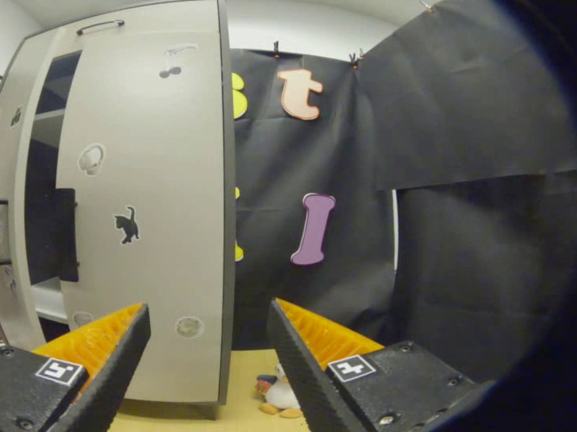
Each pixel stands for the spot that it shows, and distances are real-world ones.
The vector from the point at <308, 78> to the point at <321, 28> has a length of 0.512 m.
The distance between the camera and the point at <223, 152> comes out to 0.361 m.
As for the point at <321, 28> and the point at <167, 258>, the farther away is the point at <321, 28>.
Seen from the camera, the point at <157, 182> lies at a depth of 0.320 m.
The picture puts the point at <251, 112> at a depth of 0.943 m.
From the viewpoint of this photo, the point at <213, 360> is 0.362 m away.
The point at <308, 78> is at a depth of 0.976 m.
